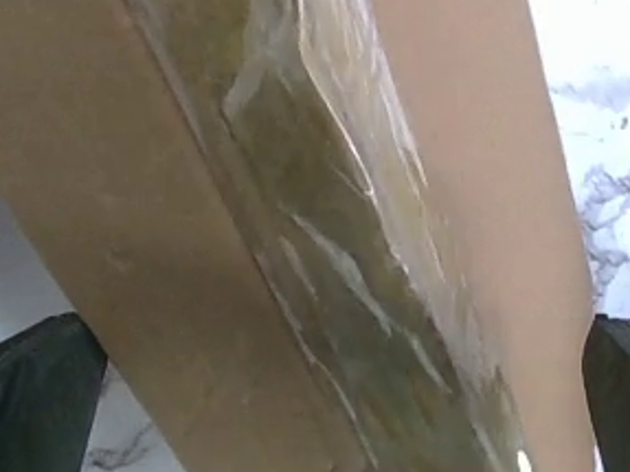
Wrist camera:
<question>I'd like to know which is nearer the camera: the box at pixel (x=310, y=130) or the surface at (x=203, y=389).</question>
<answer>The box at pixel (x=310, y=130).</answer>
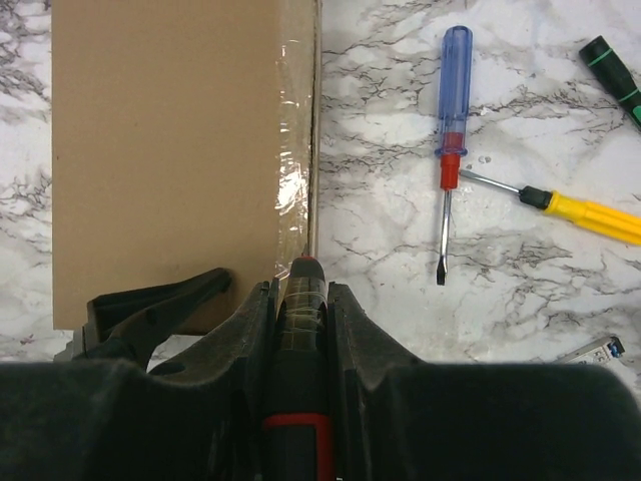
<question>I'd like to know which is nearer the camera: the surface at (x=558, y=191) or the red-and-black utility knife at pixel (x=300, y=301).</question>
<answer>The red-and-black utility knife at pixel (x=300, y=301).</answer>
